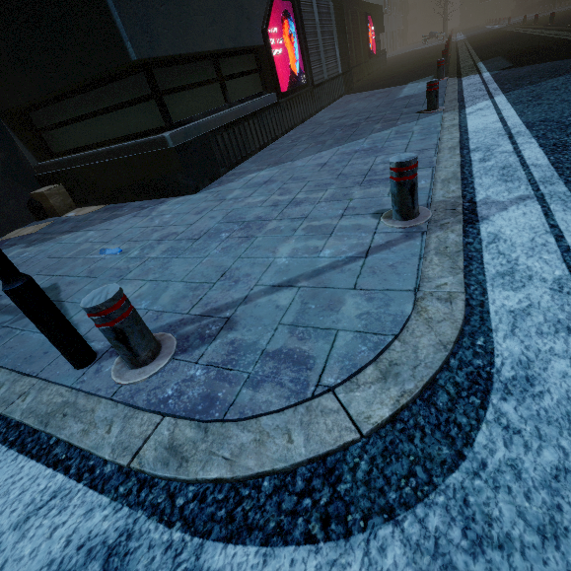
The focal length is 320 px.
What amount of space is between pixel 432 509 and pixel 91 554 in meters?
1.39

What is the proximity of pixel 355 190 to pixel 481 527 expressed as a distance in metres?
3.37

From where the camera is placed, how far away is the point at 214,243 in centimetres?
357

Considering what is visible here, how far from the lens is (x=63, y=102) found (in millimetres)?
6142

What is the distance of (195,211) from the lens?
4717mm

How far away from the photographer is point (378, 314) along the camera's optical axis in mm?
1985

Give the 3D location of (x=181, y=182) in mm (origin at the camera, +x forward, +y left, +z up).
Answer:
(5489, 1784, 1780)

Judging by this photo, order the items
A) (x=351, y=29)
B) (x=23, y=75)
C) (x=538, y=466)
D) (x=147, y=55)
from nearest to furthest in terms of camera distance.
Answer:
(x=538, y=466)
(x=147, y=55)
(x=23, y=75)
(x=351, y=29)

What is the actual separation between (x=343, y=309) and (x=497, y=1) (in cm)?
9458

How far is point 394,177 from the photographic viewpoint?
8.74 ft

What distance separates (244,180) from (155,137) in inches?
61.5

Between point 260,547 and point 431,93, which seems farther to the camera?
point 431,93

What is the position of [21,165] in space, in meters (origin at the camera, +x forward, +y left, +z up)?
(6.73, 5.51, 2.52)

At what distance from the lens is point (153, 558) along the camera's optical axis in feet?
4.21

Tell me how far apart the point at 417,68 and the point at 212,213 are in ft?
52.2

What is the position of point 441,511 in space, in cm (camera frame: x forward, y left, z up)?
(116, -58, -83)

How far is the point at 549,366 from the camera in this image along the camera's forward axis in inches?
58.0

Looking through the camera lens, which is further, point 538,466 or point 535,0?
point 535,0

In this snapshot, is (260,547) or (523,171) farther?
(523,171)

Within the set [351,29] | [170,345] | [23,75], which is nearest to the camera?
[170,345]

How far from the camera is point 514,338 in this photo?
1662 millimetres

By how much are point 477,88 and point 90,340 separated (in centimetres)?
955

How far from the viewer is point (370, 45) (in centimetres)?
1860
